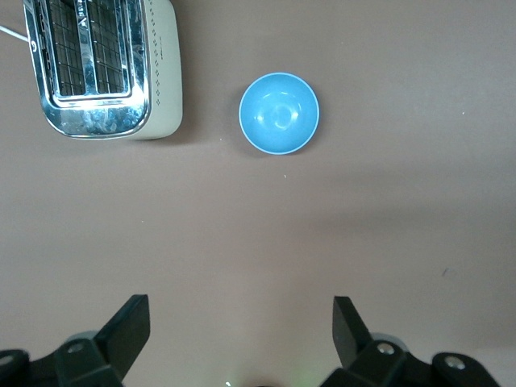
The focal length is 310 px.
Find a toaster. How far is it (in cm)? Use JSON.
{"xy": [103, 66], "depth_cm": 42.6}
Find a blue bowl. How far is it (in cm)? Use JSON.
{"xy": [278, 112], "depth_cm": 56.1}
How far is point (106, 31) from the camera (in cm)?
42.8
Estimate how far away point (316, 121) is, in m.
0.53
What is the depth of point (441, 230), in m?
0.60
